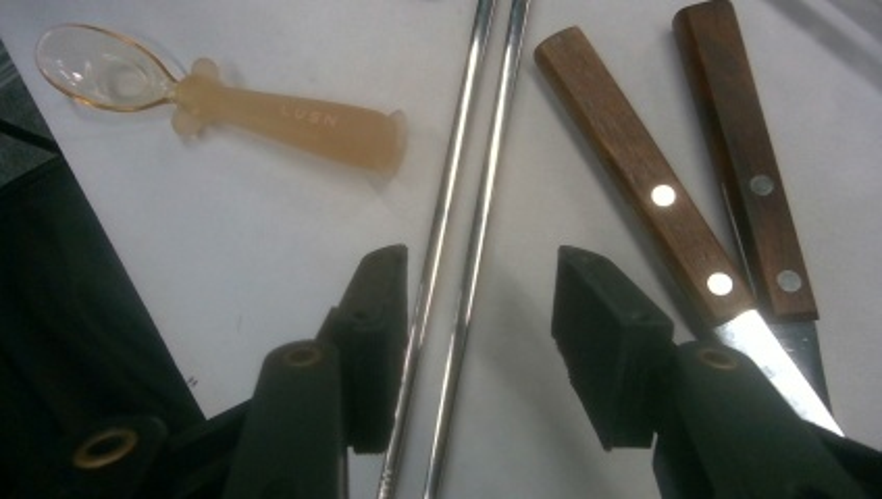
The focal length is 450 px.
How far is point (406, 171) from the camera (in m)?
0.146
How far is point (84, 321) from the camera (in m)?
0.200
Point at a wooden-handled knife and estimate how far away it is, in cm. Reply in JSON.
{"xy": [568, 59], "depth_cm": 13.7}
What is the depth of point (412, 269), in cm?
13.9
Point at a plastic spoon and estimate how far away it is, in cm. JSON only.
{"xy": [105, 71], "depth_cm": 16.4}
